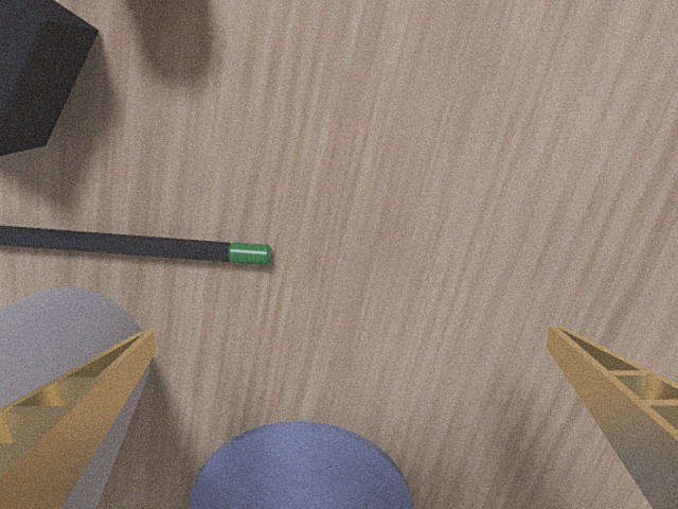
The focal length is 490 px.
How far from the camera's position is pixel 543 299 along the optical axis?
0.586 ft

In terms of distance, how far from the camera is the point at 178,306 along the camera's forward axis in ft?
0.597

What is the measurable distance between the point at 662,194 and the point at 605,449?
0.345 feet

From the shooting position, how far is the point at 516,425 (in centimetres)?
19.7

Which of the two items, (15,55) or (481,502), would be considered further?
(481,502)

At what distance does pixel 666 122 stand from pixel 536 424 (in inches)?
4.72

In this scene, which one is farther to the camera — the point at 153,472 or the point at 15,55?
the point at 153,472

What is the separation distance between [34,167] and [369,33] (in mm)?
119

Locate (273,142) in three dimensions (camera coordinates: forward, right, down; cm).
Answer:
(16.1, -2.1, -3.7)

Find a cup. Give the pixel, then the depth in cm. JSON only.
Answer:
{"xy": [58, 346], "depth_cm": 14.2}

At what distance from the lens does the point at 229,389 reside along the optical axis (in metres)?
0.194

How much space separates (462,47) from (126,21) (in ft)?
0.337

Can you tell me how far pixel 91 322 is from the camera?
0.161 meters

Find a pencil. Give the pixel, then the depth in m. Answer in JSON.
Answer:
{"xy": [136, 245], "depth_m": 0.167}

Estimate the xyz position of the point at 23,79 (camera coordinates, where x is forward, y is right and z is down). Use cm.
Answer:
(13.0, -8.3, -4.6)

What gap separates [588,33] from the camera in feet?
0.489

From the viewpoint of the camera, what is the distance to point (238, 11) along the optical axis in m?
0.148

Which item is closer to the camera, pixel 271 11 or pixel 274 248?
pixel 271 11

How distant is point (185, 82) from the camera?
0.156 metres
